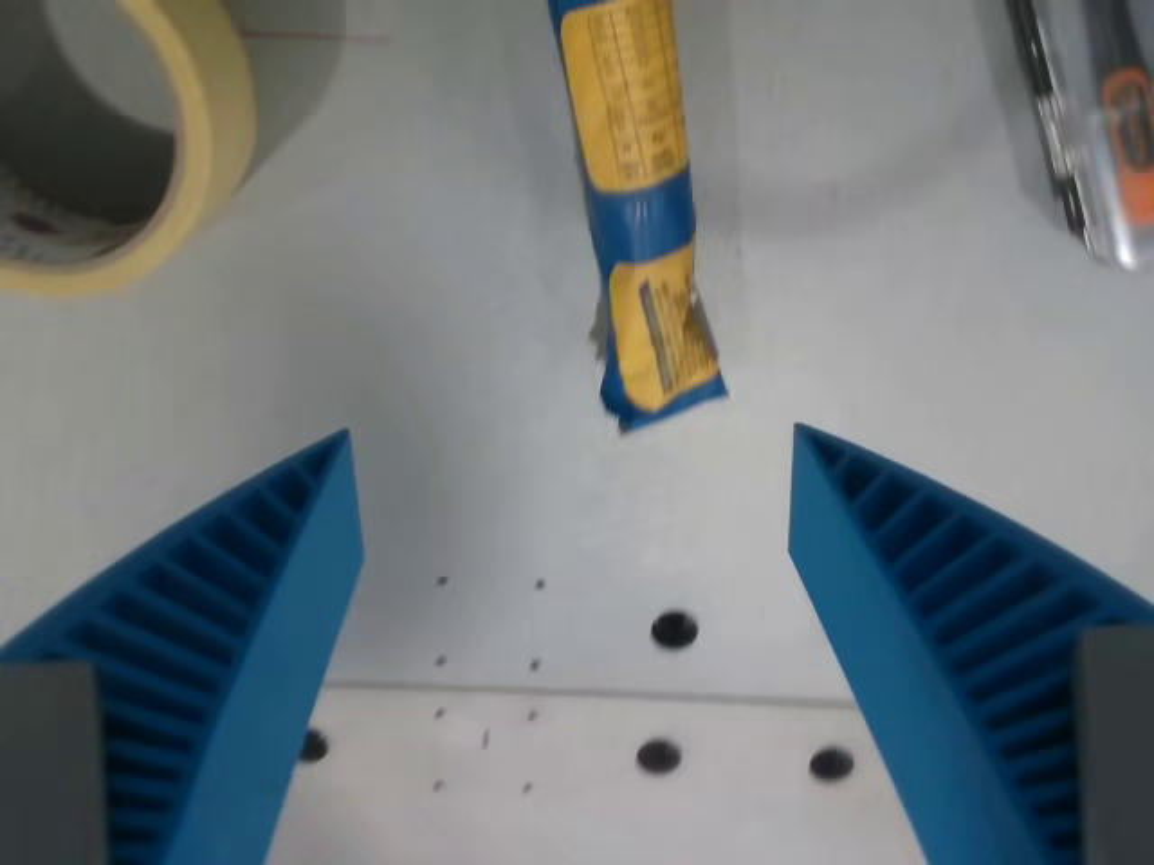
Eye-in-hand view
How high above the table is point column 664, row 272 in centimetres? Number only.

3.3

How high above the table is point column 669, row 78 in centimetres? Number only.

3.2

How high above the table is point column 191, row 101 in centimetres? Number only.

5.2

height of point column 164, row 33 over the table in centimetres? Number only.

5.1

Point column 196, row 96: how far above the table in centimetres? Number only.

5.2

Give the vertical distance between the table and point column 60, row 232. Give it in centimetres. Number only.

1.9

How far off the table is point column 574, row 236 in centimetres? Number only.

0.0

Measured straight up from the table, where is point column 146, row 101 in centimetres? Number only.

0.0

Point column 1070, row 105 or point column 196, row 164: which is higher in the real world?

point column 196, row 164

